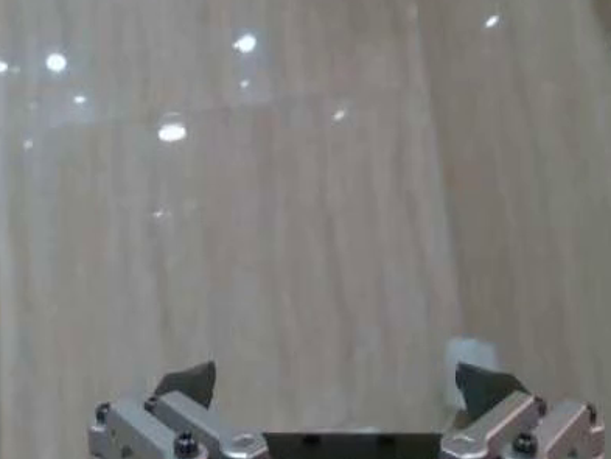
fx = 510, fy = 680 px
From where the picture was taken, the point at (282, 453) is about 0.15 m away.
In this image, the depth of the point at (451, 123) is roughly 1.22 m.
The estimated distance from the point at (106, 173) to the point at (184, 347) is 0.36 m.
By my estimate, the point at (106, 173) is 1.20 m from the camera.
